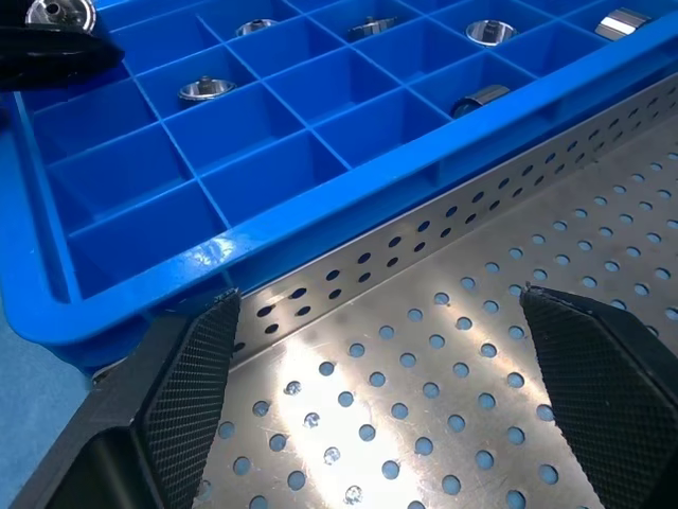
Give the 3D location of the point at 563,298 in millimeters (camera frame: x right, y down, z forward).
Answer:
(49, 10, 89)

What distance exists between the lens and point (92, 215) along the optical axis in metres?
0.228

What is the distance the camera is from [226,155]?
0.253 metres

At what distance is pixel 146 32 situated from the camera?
286mm

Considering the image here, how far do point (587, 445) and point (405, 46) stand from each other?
0.269m

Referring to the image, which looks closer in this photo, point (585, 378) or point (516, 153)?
point (585, 378)

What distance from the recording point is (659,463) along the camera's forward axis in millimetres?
62

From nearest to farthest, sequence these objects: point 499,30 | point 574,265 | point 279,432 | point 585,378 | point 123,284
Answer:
point 585,378 → point 123,284 → point 279,432 → point 574,265 → point 499,30

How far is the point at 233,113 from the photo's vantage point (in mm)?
240

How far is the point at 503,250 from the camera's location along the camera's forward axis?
0.225 m

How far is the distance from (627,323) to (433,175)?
0.125 meters

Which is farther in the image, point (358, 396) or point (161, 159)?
point (161, 159)

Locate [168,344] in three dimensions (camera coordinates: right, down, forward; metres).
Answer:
(-0.027, 0.015, 0.069)

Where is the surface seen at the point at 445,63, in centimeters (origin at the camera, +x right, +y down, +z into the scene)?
(7.5, -12.6, 27.8)

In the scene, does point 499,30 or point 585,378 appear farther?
point 499,30

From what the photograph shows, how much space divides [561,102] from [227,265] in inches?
7.86

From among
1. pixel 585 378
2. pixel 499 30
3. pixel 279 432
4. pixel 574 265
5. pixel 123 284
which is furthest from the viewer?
pixel 499 30

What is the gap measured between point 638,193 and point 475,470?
0.188 metres

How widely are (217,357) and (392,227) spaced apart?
110 mm

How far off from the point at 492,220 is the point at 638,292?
81 mm

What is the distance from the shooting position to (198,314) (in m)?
0.078

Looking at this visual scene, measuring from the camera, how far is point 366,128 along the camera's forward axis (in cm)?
23.2

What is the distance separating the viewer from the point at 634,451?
6.5 cm
